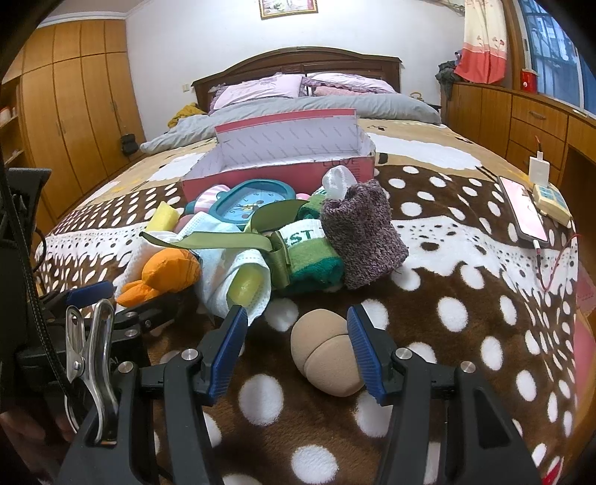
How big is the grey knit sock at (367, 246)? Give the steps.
Real size: about 6.2 cm
Edge pixels: (346, 193), (380, 276)
Apparent size = sqrt((380 - 346)^2 + (276 - 193)^2) = 90 px
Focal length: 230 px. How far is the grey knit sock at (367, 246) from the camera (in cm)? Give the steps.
Distance from the camera = focal length * real size / apparent size = 230 * 6.2 / 90 = 15.8 cm
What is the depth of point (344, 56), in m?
1.550
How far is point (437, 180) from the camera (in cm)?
28.9
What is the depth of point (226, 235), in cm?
14.2
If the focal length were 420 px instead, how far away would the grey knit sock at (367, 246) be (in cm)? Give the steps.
Distance from the camera = focal length * real size / apparent size = 420 * 6.2 / 90 = 28.9 cm
